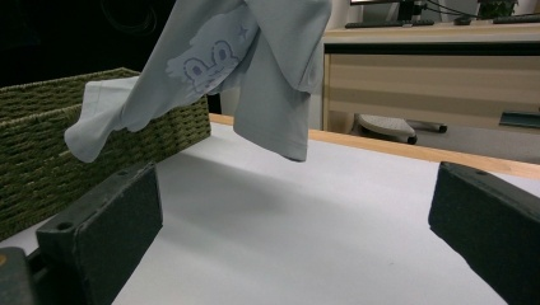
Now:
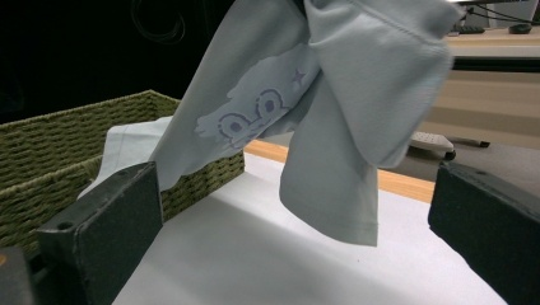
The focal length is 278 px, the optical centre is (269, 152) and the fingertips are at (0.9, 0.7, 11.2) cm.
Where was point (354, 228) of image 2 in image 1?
[287, 144]
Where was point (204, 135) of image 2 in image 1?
[172, 75]
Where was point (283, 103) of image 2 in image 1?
[233, 53]
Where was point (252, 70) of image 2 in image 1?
[208, 23]
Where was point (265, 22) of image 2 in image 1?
out of view
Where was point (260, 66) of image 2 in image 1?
[213, 21]
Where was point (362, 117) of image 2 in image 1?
[281, 47]
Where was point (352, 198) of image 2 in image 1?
[284, 121]
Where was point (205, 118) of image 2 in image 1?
[173, 61]
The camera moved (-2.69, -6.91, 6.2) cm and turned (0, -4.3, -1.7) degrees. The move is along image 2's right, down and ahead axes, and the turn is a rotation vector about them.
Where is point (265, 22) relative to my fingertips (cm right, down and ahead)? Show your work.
In image 1: out of view, so can't triangulate
Depth by eye ≈ 16.6 cm
Right of the camera = (x − centre x) × depth ÷ focal length = (265 − 269) × 16.6 ÷ 278 = -0.2 cm
Down from the camera = (y − centre y) × depth ÷ focal length = (22 − 152) × 16.6 ÷ 278 = -7.8 cm
Offset = (right, down, depth) − fingertips = (-0.2, -7.8, 16.6) − (0.9, 0.7, 11.2) = (-1.1, -8.5, 5.4) cm
Would the fingertips close on that exact spot? no
